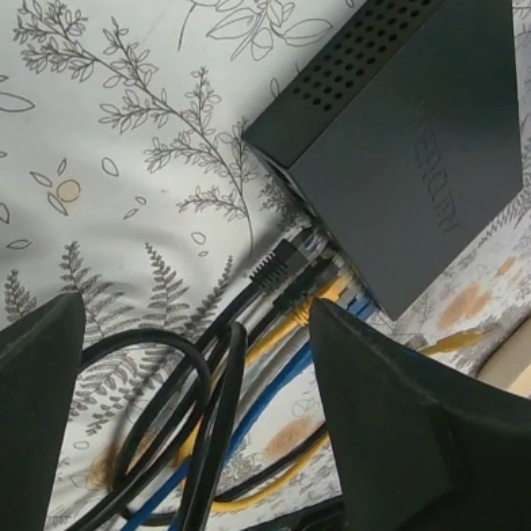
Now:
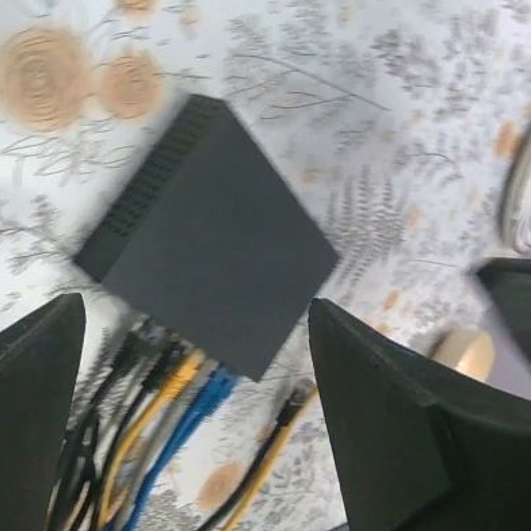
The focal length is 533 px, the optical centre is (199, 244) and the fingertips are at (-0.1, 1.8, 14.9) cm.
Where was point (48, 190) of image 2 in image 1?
[213, 62]
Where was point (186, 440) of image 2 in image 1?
[288, 382]
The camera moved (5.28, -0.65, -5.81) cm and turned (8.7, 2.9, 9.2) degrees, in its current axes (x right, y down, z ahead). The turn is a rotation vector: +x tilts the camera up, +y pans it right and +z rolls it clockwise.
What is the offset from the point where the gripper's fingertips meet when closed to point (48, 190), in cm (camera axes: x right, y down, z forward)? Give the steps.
Same point in image 1: (213, 62)
Lens distortion: small
With the camera's turn undone = (213, 62) rotated by (-8.7, -2.9, -9.2) degrees = (164, 150)
Parallax in x = 164 − 48 = 116 px
Pixels from centre = 164 − 199 = -35 px
Depth = (focal length × move right − pixels from centre × move ahead) / parallax = (533 × 5.28 − (-35) × (-5.81)) / 116 = (2814.24 − 203.35) / 116 = 2610.89 / 116 = 22.5 cm
Right of the camera = (x − centre x) × depth / focal length = (48 − 199) × 22.5 / 533 = -6.4 cm
Down from the camera = (y − centre y) × depth / focal length = (190 − 244) × 22.5 / 533 = -2.3 cm
Offset = (right, down, depth) − fingertips = (-6.4, -2.3, 22.5) − (-0.1, 1.8, 14.9) = (-6.3, -4.1, 7.6) cm
Would the fingertips close on that exact spot? no
